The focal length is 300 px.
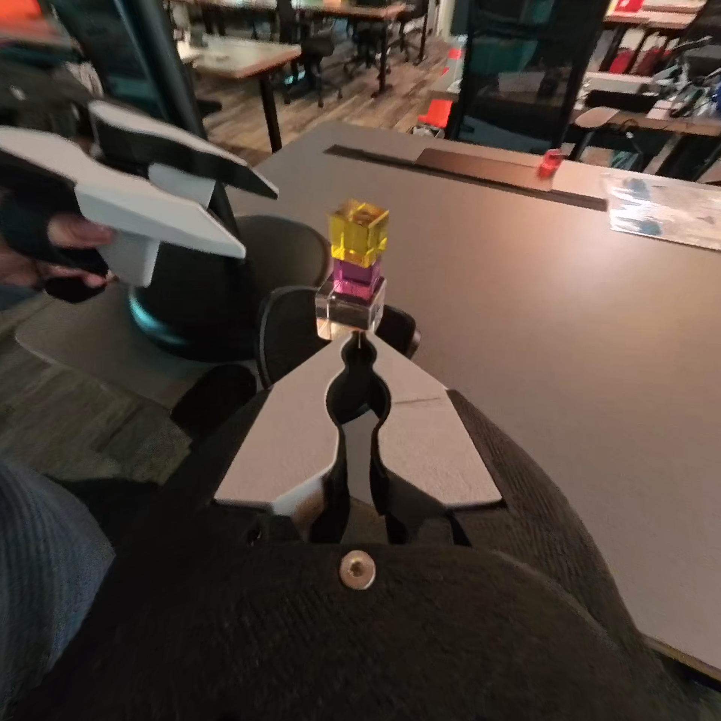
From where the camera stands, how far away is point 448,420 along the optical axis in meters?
0.085

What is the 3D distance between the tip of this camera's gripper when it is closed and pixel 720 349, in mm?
428

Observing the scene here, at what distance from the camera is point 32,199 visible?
125mm

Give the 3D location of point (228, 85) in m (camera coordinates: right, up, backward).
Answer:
(-1.672, 3.479, -3.821)

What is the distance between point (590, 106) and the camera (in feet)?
4.387

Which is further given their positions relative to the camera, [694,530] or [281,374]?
[694,530]

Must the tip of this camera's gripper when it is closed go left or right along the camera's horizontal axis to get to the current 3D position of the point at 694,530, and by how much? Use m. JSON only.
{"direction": "right", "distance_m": 0.248}

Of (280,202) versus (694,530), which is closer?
(694,530)

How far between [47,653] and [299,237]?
393mm

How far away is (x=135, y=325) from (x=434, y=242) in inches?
15.47

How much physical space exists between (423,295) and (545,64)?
3.919ft

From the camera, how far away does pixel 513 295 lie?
1.226 feet

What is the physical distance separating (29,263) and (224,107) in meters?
4.366

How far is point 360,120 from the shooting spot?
3154 mm

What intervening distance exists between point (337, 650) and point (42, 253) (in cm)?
20.0

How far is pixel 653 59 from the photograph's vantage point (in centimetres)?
283.2

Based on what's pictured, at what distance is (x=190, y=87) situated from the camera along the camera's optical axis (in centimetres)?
23.0

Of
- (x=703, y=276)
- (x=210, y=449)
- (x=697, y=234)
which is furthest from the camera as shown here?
(x=697, y=234)

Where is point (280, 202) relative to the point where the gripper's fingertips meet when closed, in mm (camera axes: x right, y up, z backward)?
(-132, 247, -345)

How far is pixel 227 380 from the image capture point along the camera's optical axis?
0.949 ft

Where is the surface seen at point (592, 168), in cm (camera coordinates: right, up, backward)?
(45.7, 37.9, -59.5)

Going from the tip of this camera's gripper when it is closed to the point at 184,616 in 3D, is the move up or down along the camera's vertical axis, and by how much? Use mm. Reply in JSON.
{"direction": "down", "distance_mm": 52}

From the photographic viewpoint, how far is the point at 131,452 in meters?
1.083

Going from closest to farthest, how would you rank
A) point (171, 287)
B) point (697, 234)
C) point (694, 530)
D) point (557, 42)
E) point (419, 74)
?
point (694, 530) → point (171, 287) → point (697, 234) → point (557, 42) → point (419, 74)

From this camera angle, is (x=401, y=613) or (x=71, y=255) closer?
(x=401, y=613)

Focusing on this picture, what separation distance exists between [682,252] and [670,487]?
1.259 feet

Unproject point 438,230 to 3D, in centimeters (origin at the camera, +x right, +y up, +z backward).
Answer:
(11.7, 19.7, -45.8)
